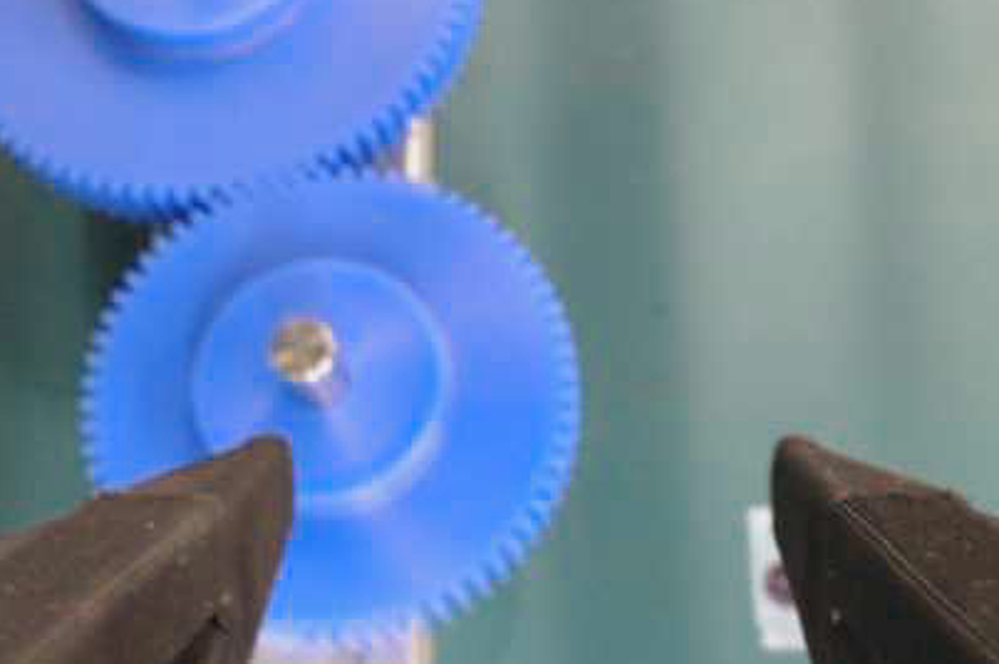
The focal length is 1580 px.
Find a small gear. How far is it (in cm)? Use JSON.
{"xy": [365, 320], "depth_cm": 31.2}
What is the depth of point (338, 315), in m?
0.312
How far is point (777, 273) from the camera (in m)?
0.410
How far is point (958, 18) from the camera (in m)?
0.428
